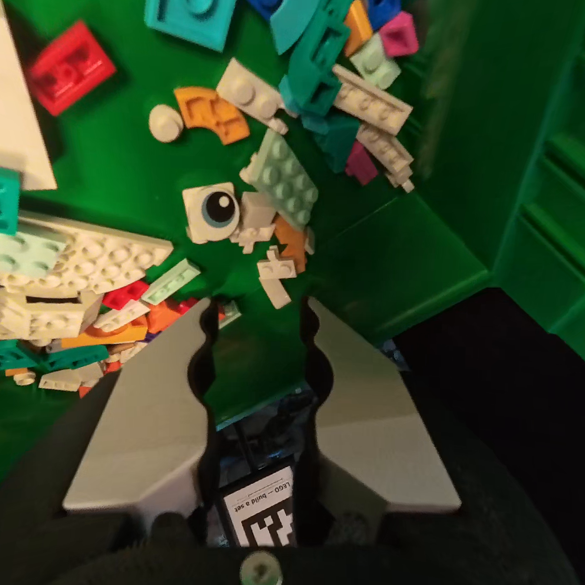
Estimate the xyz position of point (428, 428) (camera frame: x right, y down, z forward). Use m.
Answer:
(0.030, 0.031, 0.077)

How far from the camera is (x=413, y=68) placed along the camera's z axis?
103 millimetres

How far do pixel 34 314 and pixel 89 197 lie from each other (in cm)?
4.2

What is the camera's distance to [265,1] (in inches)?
3.07

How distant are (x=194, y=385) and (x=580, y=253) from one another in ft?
0.323

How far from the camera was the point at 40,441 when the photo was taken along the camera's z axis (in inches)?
2.59

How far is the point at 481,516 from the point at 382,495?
0.017 m

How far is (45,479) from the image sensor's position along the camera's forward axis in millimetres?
59

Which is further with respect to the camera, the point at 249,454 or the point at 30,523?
the point at 249,454

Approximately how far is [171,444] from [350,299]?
10.1 centimetres

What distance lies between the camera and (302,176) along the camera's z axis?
117 mm

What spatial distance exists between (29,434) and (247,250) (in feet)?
0.392

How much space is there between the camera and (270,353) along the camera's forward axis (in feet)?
0.514

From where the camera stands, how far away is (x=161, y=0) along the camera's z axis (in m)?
0.070

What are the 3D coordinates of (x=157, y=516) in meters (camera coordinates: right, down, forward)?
(-0.024, 0.039, 0.055)

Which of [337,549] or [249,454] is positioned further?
[249,454]

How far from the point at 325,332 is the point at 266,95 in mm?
66

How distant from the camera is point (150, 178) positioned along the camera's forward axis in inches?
3.93

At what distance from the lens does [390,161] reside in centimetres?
13.4

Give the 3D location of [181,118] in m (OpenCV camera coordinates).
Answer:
(-0.028, -0.042, 0.091)
